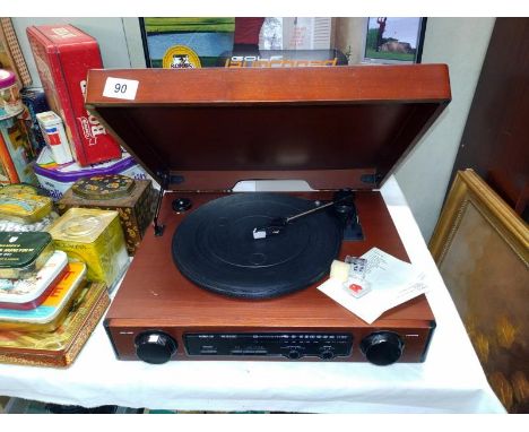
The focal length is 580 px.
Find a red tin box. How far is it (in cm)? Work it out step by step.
Position in the image: (70, 86)
Edges: (51, 26), (96, 162)
Apparent size = √((96 - 51)² + (162 - 26)²) = 143 px
Real size ≈ 22.9 cm
Depth = focal length · real size / apparent size = 580 · 22.9 / 143 = 92.9 cm
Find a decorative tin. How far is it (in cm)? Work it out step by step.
Position in the image: (76, 172)
Edges: (35, 174), (142, 169)
Apparent size = √((142 - 35)² + (174 - 169)²) = 107 px
Real size ≈ 18.4 cm
Depth = focal length · real size / apparent size = 580 · 18.4 / 107 = 99.7 cm
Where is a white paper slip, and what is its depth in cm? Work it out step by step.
Position in the image: (382, 286)
Edges: (332, 299), (424, 274)
Apparent size = √((424 - 332)² + (299 - 274)²) = 95 px
Real size ≈ 12.6 cm
Depth = focal length · real size / apparent size = 580 · 12.6 / 95 = 76.9 cm
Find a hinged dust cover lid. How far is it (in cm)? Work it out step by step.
Position in the image: (269, 122)
Edges: (103, 122), (445, 105)
Apparent size = √((445 - 103)² + (122 - 105)²) = 342 px
Real size ≈ 47.4 cm
Depth = focal length · real size / apparent size = 580 · 47.4 / 342 = 80.4 cm
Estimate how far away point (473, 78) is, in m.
1.100
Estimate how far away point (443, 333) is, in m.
0.803
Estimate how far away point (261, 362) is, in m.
0.775
